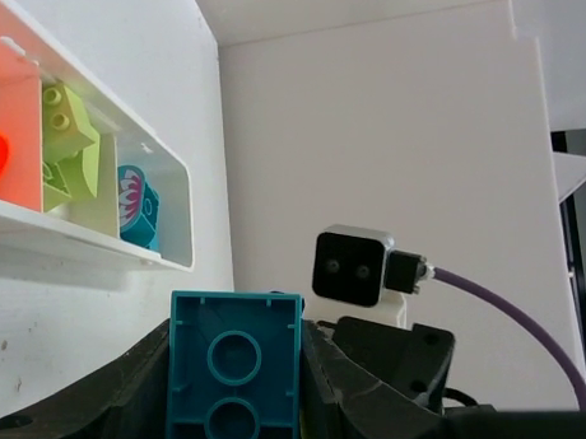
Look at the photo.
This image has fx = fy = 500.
1. At what distance from the camera does the blue lego seen at (231, 429) appear? Measure in cm. Roughly is fine. Format: JSON
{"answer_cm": 12}
2. Would a 5cm slot accommodate the yellow-green block seen at (69, 132) widthwise? Format: JSON
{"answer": true}
3. how long is the yellow-green block seen at (69, 132)
Measure in cm. Roughly is fine. Format: JSON
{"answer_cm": 4}
